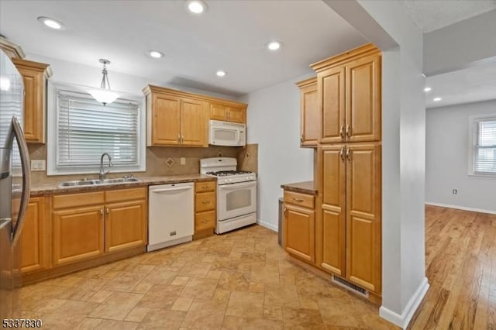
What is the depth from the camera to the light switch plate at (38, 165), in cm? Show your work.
Edges: (30, 165), (46, 165)
True size parallel to the image plane ~ 18.4 cm
Size in the image = 46 - 30 = 16 px
Focal length ~ 220 px
Distance from the camera = focal length * true size / size in the image = 220 * 18.4 / 16 = 253.0 cm
